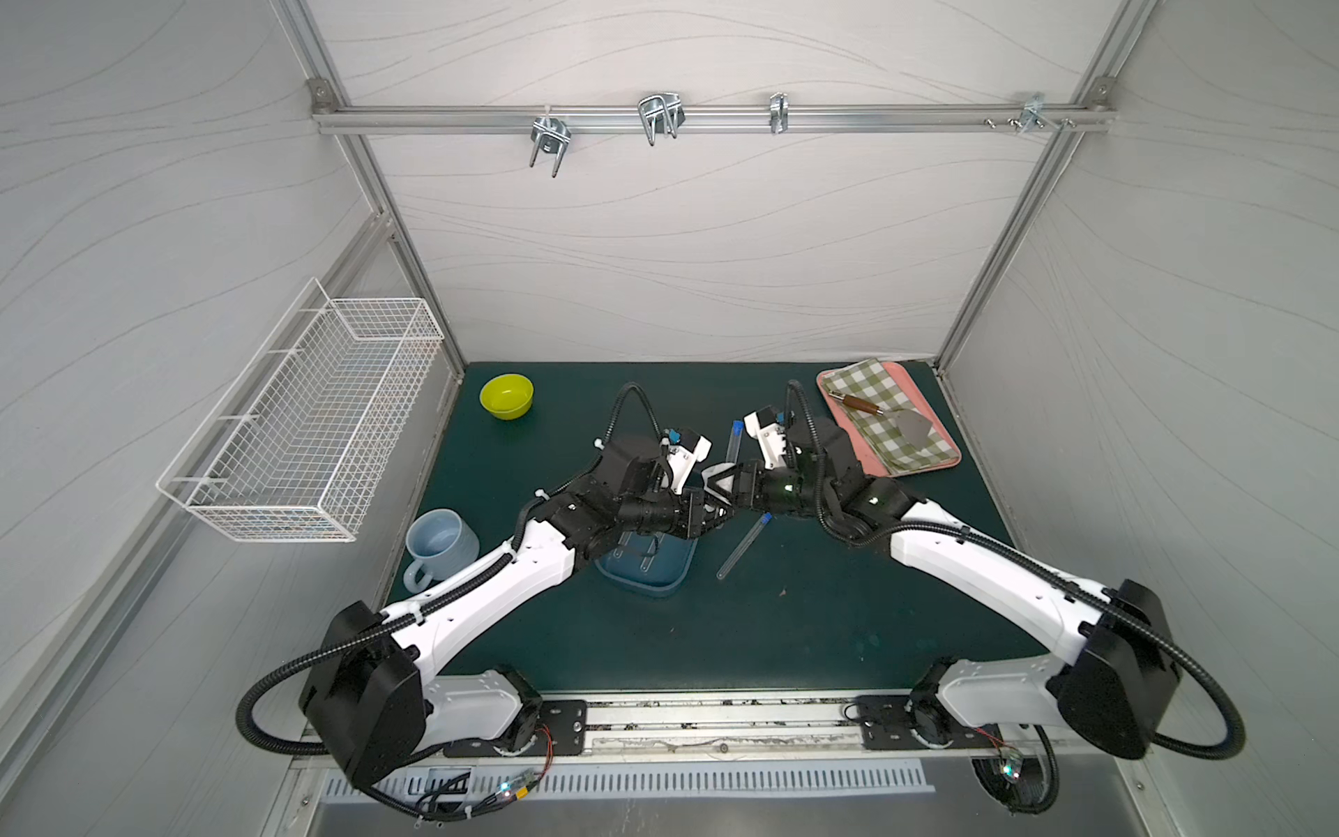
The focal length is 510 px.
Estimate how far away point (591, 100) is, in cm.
82.1
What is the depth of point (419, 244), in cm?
101.9
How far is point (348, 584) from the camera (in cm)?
84.9
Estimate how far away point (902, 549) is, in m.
0.544
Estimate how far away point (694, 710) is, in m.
0.776
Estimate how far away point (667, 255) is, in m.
1.059
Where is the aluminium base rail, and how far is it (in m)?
(749, 723), 0.767 m
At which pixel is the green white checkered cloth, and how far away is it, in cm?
(869, 381), 119.4 cm
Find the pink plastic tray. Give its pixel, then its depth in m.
(899, 376), 1.209 m
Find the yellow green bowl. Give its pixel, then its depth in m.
(507, 397), 1.139 m
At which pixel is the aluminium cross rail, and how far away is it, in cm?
(325, 118), 78.5 cm
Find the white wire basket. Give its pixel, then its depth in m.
(305, 446), 0.696 m
